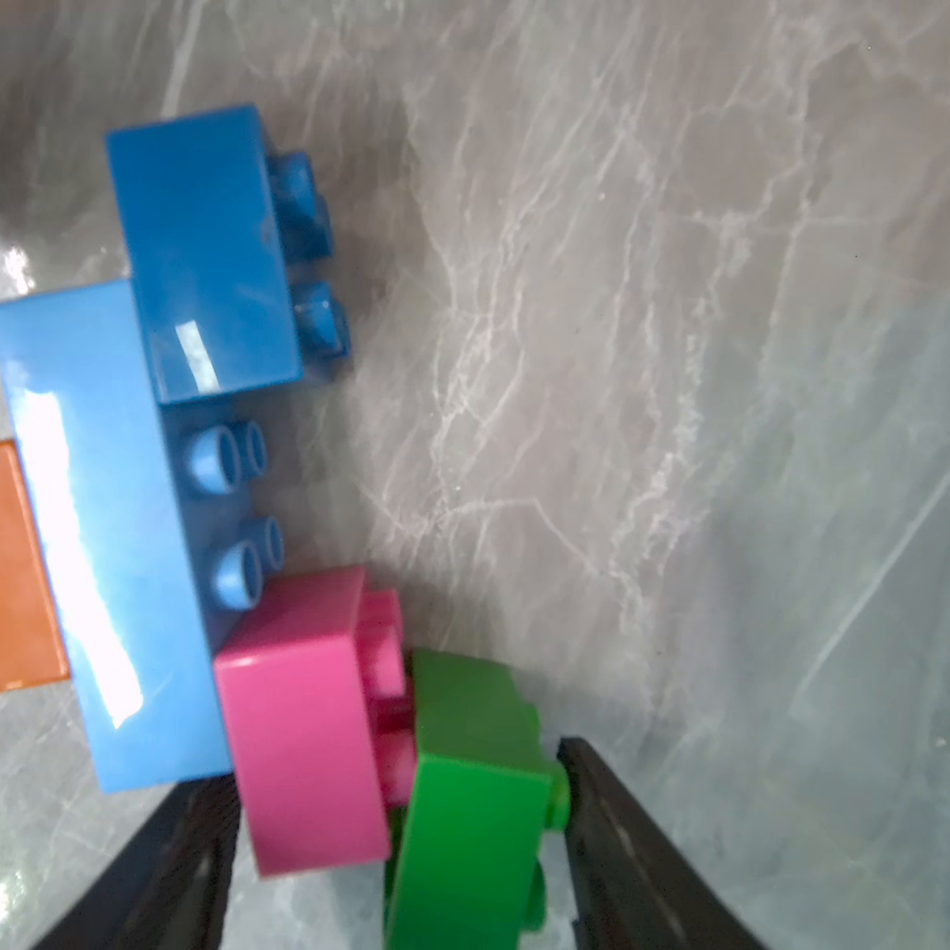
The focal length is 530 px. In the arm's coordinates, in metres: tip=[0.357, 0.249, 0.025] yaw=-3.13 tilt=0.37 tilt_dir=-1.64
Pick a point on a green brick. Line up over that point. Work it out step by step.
Green brick: pixel (465, 892)
Spot straight below the gripper: (402, 767)
Gap right in the image ≈ 0.009 m
Gap up in the image ≈ -0.004 m
Image right, in the arm's axes = (cos(yaw), sin(yaw)) = (cos(-3.13), sin(-3.13)) = (-1.000, -0.012)
Image up, in the arm's axes = (-sin(yaw), cos(yaw)) = (0.012, -1.000)
Move = gap right × image right + gap up × image up = 0.009 × (-1.000, -0.012) + (-0.004) × (0.012, -1.000) = (-0.009, 0.004) m
New position = tip + move = (0.357, 0.249) + (-0.009, 0.004) = (0.348, 0.253) m
Distance to move = √((-0.009)² + 0.004²) = 0.010 m
Lined up before the move (within 0.02 m)? 0.010 < 0.02, so yes
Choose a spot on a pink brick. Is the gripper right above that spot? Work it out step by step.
Pink brick: pixel (313, 684)
Spot straight below the gripper: (402, 767)
Gap right in the image ≈ -0.013 m
Gap up in the image ≈ 0.025 m
Image right, in the arm's axes = (cos(yaw), sin(yaw)) = (cos(-3.13), sin(-3.13)) = (-1.000, -0.012)
Image up, in the arm's axes = (-sin(yaw), cos(yaw)) = (0.012, -1.000)
Move = gap right × image right + gap up × image up = -0.013 × (-1.000, -0.012) + 0.025 × (0.012, -1.000) = (0.013, -0.025) m
New position = tip + move = (0.357, 0.249) + (0.013, -0.025) = (0.370, 0.224) m
Distance to move = √(0.013² + (-0.025)²) = 0.028 m
Lined up (within 0.02 m)? 0.028 ≥ 0.02, so no
